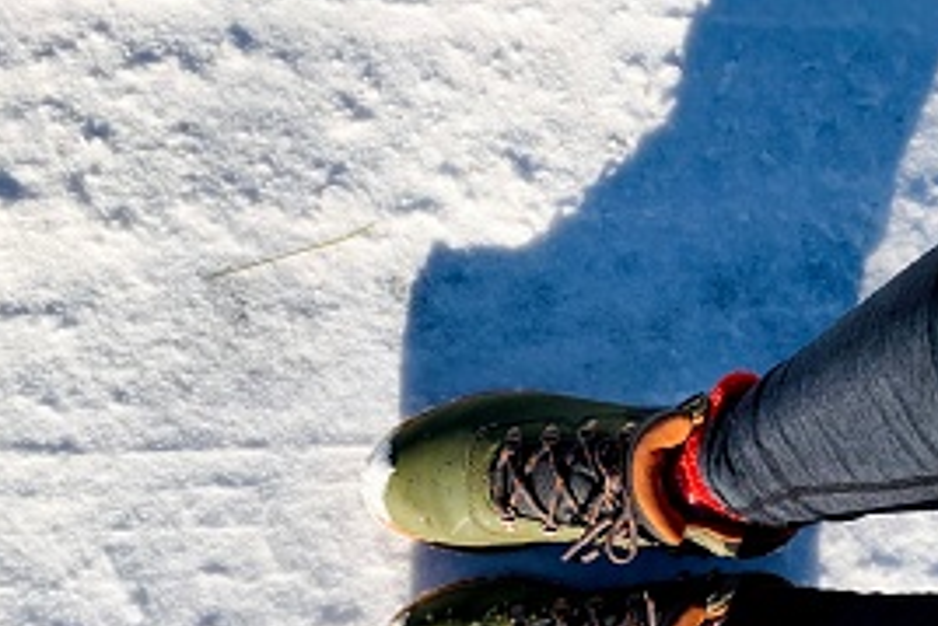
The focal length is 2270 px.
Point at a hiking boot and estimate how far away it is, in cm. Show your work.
Pixel: (561, 477)
Endpoints: (369, 470), (789, 533)
Size in the image = √((789 − 369)² + (533 − 470)²) = 425 px
Actual size ≈ 27.1 cm
Distance from the camera = focal length × actual size / size in the image = 2270 × 27.1 / 425 = 144.7 cm
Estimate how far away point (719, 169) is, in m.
1.575
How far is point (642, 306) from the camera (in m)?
1.561
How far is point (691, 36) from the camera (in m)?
1.577
